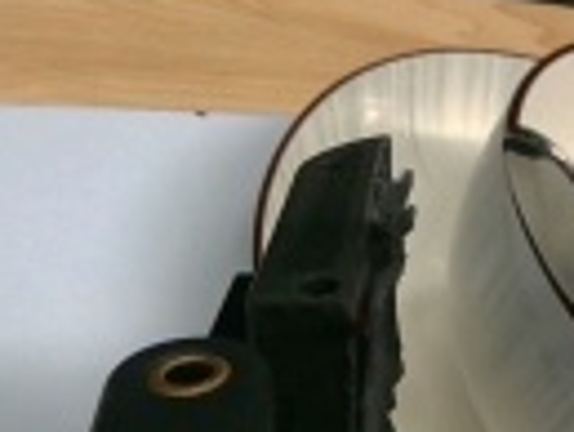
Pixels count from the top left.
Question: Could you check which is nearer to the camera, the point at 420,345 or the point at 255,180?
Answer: point at 420,345

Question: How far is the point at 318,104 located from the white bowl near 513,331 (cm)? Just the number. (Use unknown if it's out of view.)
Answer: 8.4

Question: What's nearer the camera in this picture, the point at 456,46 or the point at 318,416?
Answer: point at 318,416

